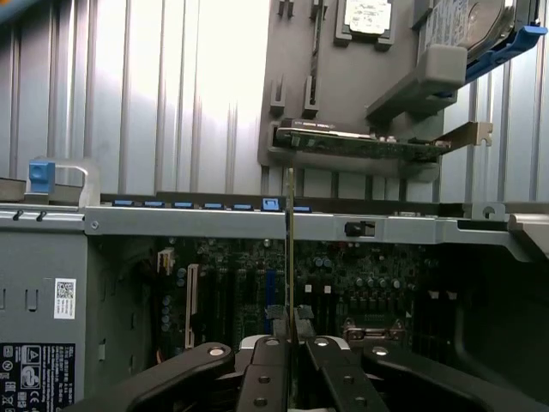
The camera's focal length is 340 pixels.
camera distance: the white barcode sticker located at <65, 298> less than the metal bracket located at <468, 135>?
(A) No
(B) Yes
B
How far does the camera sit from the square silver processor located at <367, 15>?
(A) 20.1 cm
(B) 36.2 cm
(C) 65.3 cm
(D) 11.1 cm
B
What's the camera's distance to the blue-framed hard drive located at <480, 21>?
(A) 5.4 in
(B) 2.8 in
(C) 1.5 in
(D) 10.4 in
D
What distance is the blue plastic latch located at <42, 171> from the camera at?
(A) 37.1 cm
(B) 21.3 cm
B
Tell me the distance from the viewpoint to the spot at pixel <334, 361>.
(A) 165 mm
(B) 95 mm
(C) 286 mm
B
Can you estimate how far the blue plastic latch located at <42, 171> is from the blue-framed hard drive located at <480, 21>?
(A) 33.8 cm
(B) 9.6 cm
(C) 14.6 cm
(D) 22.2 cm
A
